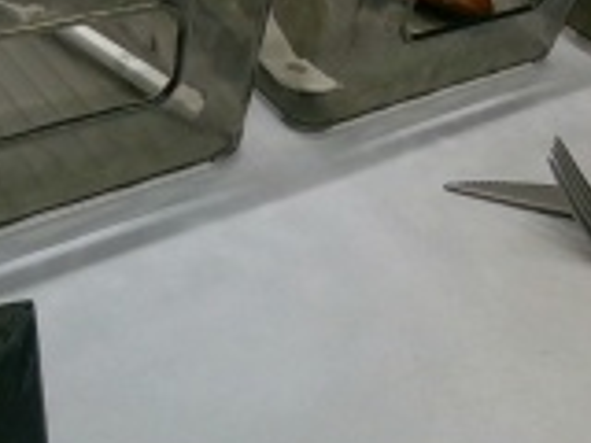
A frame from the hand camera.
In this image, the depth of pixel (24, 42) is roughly 11.1 inches.
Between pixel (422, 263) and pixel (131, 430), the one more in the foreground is pixel (131, 430).
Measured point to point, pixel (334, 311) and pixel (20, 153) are 3.8 inches apart.
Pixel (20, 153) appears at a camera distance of 8.3 inches.
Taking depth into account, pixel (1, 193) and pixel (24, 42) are 3.5 inches apart.
